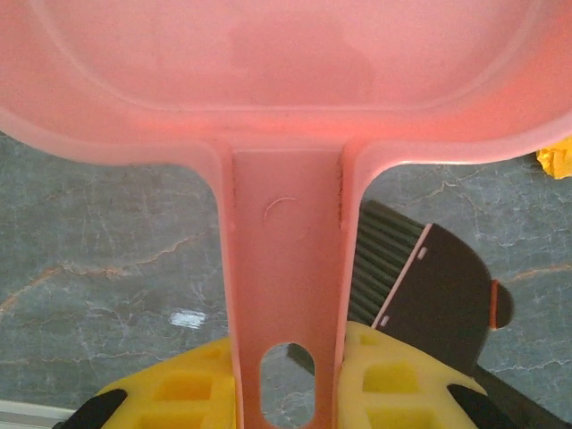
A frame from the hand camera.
Input: How long would a straight line from the spot at pixel <367, 257> to the spot at pixel <139, 332> be, in millimeters? Reply in plain English.
Output: Straight-line distance, the spot at pixel <367, 257> to the spot at pixel <139, 332>: 197 mm.
Input: How long would a straight line from the spot at pixel <528, 100> to the spot at pixel <163, 252> be, in millimeters? Reply in plain English.
Output: Straight-line distance, the spot at pixel <528, 100> to the spot at pixel <163, 252>: 267 mm.
Input: How long would a straight line from the spot at pixel <13, 189> to the spot at pixel <462, 362> be, in millimeters? Reply in plain English.
Output: Straight-line distance, the spot at pixel <13, 189> to the spot at pixel <462, 362>: 351 mm.
